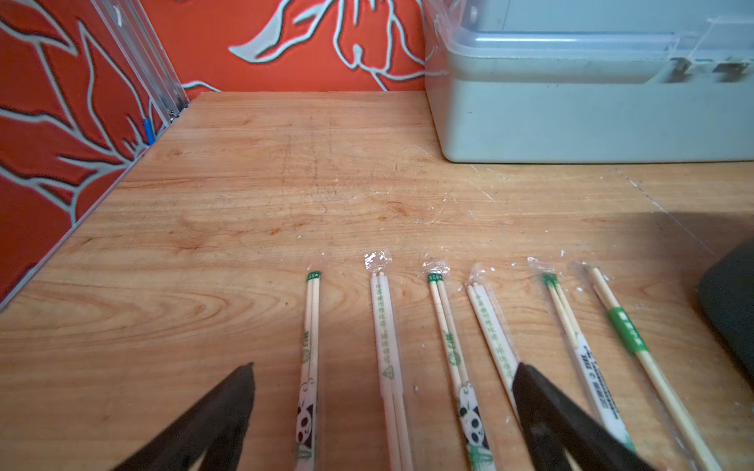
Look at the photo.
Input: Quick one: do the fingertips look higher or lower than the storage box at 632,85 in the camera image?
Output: In the camera image, the fingertips appear lower than the storage box at 632,85.
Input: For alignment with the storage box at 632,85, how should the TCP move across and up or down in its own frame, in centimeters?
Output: The gripper should go 20.8 centimeters right and 8.8 centimeters up.
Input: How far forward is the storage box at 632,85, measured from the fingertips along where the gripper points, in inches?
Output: 7.1 inches more.
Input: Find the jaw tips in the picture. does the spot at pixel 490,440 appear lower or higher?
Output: In the picture, the spot at pixel 490,440 appears lower than the jaw tips.
